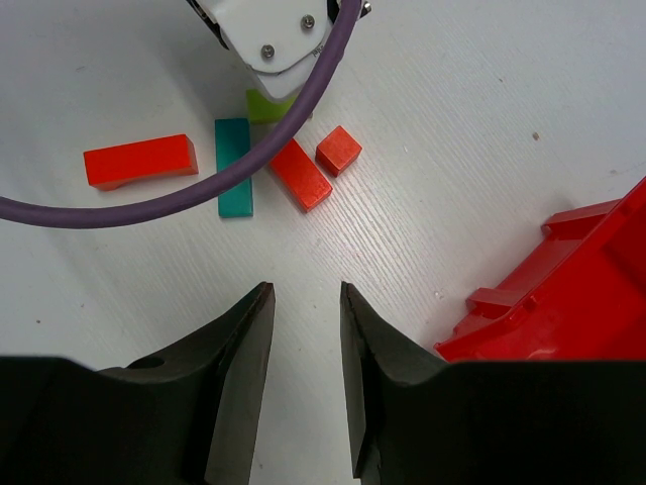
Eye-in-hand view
Prompt: If I crop a thin strip at a time from the left side, which of the red block near column 113, row 167 or the teal bar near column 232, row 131 stays in the picture longer?
Response: The teal bar.

Prompt: If the robot pushed the red block near column 113, row 167 sideways toward the small red cube near column 337, row 151, would it push to the left or right, as seen by the camera?
Response: Right.

Prompt: To make the teal bar bump the small red cube near column 337, row 151 by a sideways shove, should the shove go rightward or leftward, as the camera sees it?
Response: Rightward.

